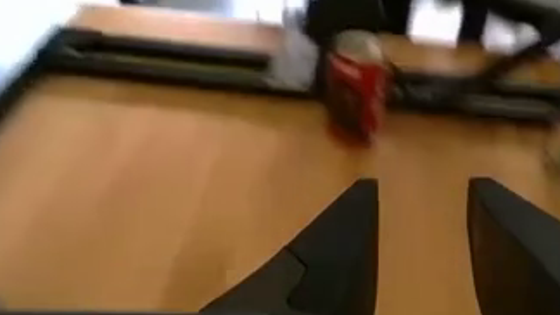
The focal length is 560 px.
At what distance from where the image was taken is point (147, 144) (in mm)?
654

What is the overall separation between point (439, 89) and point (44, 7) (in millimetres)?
2277

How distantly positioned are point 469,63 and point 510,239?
74.6cm

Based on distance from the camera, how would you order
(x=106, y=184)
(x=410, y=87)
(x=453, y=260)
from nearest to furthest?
(x=453, y=260) < (x=106, y=184) < (x=410, y=87)

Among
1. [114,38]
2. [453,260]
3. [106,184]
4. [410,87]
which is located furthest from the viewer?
[114,38]

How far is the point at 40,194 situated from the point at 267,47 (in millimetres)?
336

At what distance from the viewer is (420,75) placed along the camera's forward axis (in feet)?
2.323

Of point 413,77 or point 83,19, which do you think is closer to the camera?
point 413,77

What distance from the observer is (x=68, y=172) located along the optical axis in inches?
24.57

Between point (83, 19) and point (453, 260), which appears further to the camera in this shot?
point (83, 19)

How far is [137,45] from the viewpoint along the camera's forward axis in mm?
771

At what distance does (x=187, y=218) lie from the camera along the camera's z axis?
0.578m

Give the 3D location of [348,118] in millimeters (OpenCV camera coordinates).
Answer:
(78, -44, 624)

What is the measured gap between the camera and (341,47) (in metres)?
0.588

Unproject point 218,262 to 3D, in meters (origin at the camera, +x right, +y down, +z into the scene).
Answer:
(-0.053, 0.095, 0.540)

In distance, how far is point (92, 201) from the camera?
0.595 m

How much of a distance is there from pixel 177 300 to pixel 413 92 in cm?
36.8

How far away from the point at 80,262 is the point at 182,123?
19.9 centimetres

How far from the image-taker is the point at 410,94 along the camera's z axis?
684 mm

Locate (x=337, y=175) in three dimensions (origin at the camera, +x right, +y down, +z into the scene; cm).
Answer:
(6.5, 1.9, 61.5)

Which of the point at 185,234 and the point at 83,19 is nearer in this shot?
the point at 185,234

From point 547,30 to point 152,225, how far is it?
0.473 metres

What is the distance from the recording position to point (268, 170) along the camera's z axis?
623 millimetres
